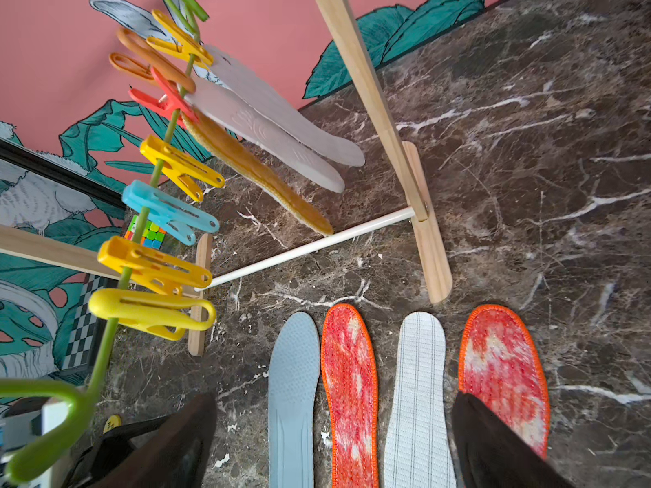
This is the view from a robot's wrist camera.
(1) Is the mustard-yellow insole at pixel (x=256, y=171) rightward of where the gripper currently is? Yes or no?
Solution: No.
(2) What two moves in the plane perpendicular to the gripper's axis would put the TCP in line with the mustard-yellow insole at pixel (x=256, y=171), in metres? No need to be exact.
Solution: 0.08 m to the left, 0.03 m up.
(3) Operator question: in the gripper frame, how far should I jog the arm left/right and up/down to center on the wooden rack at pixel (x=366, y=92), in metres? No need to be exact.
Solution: 0.02 m to the right, 0.09 m up.
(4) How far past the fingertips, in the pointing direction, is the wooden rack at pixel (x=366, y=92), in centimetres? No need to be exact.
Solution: 15 cm.
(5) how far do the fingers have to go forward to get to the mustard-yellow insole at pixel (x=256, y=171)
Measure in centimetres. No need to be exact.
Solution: 21 cm.
